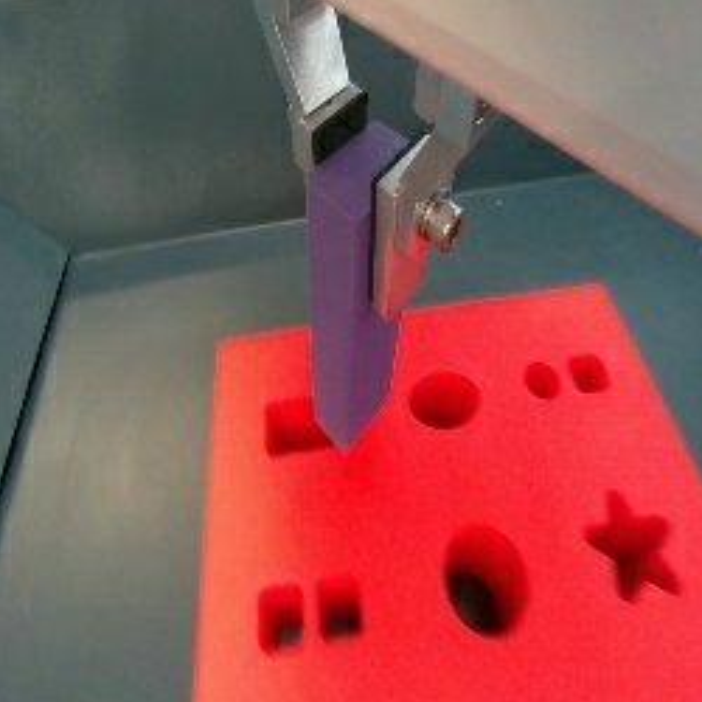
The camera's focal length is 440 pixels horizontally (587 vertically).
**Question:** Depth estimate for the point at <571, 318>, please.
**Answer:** Roughly 0.249 m from the viewpoint.

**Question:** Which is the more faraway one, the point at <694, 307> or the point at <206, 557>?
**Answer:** The point at <694, 307> is the more distant one.

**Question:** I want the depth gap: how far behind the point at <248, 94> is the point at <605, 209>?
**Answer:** The point at <605, 209> is farther by 0.049 m.

